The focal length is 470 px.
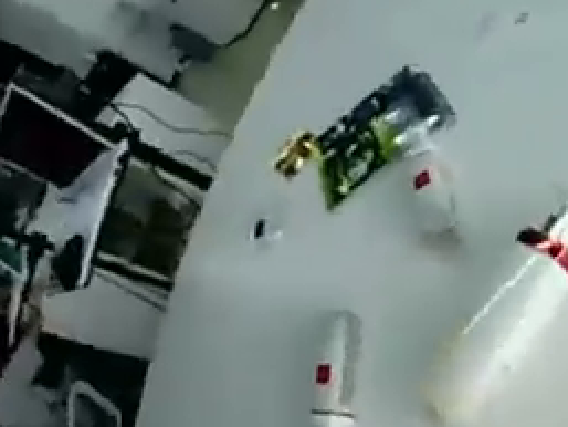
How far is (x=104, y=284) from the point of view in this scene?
6.178 feet

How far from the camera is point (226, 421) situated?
45.5 cm

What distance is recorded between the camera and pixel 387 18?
1.922ft

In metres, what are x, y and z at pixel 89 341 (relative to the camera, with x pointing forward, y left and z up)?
(1.841, 0.853, -0.490)

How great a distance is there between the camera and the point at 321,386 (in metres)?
0.333

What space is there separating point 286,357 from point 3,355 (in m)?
1.589

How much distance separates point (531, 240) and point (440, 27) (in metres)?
0.336

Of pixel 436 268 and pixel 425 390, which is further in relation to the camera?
pixel 436 268

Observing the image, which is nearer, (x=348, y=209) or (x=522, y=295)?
(x=522, y=295)

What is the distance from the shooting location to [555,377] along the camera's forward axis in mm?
229

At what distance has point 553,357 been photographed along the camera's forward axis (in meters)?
0.236

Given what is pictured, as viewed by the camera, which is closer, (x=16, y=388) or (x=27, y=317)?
(x=16, y=388)

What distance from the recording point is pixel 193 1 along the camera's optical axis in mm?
3507

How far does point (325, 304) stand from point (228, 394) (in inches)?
6.22

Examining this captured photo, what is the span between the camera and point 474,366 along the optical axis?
239 millimetres

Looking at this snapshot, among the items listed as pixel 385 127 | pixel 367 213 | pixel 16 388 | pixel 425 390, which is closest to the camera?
pixel 425 390

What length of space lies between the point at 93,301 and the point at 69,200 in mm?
985

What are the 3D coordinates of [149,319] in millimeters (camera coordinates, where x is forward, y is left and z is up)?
(1994, 610, -439)

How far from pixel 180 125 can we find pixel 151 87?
237 millimetres

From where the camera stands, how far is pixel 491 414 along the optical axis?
24.8cm

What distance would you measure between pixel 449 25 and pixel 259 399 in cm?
44.9

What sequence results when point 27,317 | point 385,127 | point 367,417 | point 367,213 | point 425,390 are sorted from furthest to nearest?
point 27,317
point 385,127
point 367,213
point 367,417
point 425,390

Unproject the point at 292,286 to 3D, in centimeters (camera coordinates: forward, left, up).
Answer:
(46.2, -0.9, -7.3)
